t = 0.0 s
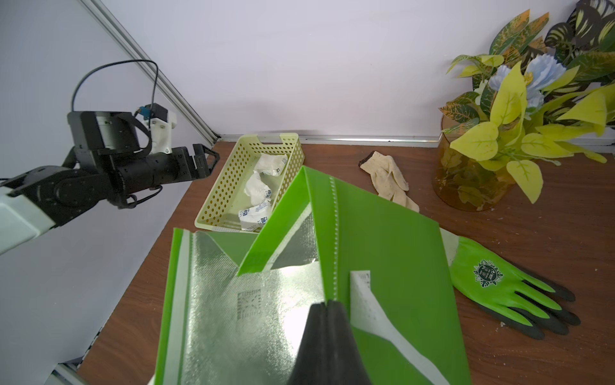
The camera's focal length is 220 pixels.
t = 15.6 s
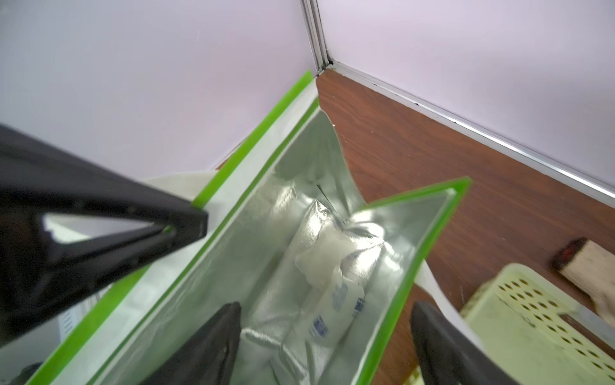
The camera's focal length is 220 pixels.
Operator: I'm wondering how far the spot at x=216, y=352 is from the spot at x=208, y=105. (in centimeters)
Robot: My estimate is 56.3 cm.
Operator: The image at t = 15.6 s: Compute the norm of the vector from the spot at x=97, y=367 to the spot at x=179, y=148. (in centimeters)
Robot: Somewhere around 51.1 cm.
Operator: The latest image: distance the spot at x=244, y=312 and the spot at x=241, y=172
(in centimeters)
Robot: About 22.6 cm apart.
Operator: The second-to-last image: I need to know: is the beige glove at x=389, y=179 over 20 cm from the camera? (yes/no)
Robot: yes
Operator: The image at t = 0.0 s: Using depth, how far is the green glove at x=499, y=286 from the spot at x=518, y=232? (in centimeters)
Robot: They're about 12.2 cm apart.
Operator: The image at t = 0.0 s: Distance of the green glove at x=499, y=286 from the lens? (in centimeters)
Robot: The depth is 36.9 cm.
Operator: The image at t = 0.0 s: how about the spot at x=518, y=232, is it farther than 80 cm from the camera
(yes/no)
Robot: no
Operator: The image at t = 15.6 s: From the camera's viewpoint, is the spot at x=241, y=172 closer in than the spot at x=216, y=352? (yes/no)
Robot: no
